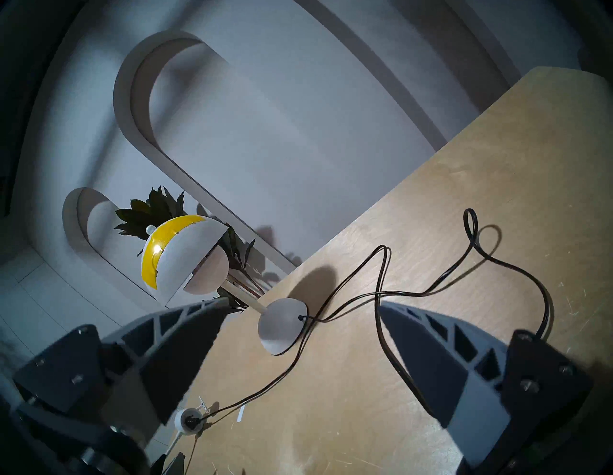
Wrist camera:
[INFO] distance from camera to the spot at pixel (x=465, y=295): 0.23 m
[INFO] d(the spot at pixel (x=123, y=137), the spot at pixel (x=361, y=96)): 1.55 m
[INFO] dist the spot at pixel (x=255, y=261) to the spot at pixel (x=267, y=13): 1.58 m
[INFO] larger camera distance the spot at pixel (x=123, y=137) or the spot at pixel (x=398, y=269): The spot at pixel (x=123, y=137)
[INFO] far object the spot at pixel (x=107, y=321) vs the spot at pixel (x=267, y=13): The spot at pixel (x=107, y=321)
[INFO] the spot at pixel (x=107, y=321) / the spot at pixel (x=398, y=269) distance: 2.95 m
